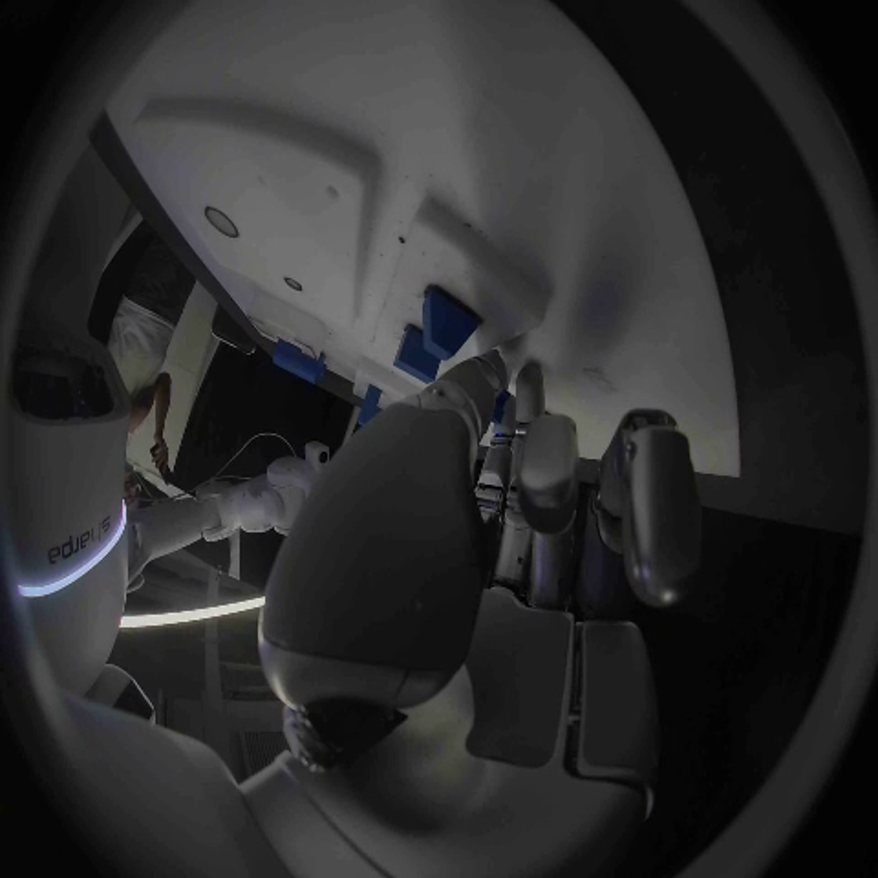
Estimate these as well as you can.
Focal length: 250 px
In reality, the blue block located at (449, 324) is 0.7 inches wide.
